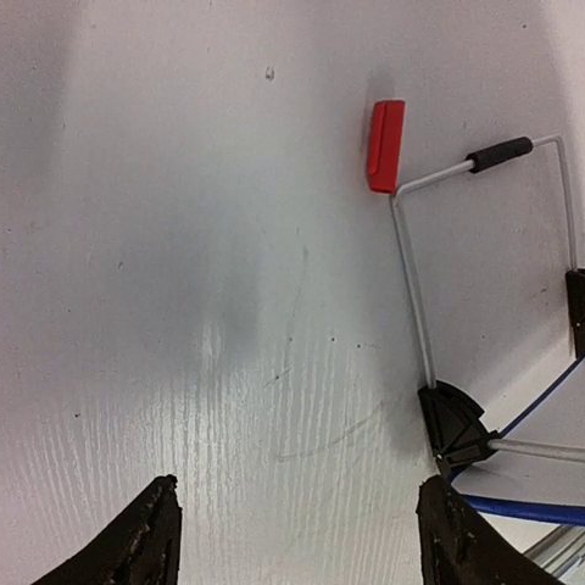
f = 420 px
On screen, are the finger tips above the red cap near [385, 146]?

No

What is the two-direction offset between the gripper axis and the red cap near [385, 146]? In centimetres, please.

3.3 centimetres right and 6.9 centimetres up

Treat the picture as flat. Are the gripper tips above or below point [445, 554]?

Above

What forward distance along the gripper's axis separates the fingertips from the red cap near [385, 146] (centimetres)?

About 11.0 centimetres

